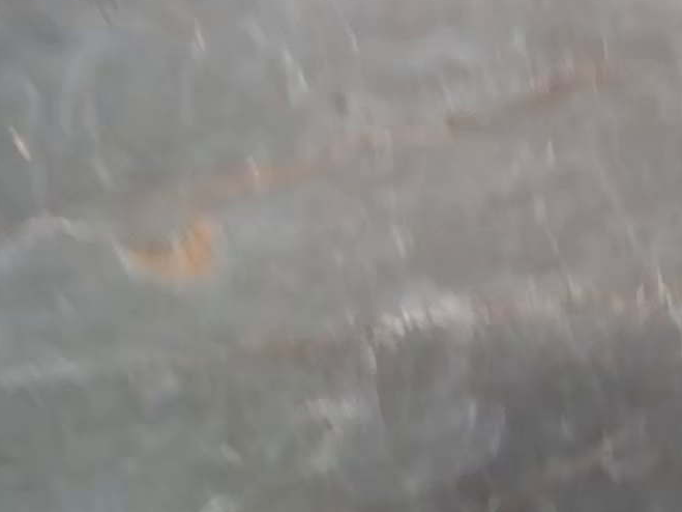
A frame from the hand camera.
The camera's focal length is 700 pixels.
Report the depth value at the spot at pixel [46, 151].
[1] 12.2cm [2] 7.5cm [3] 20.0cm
3
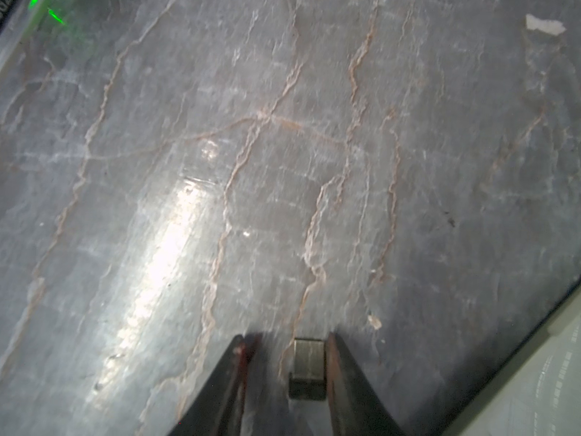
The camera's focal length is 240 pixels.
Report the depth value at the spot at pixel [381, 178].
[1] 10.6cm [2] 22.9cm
1
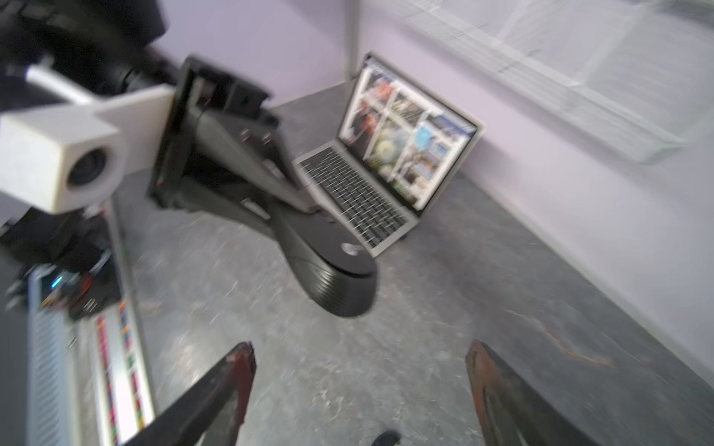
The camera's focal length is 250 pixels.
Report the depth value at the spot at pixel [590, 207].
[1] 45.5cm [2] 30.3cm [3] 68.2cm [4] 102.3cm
1
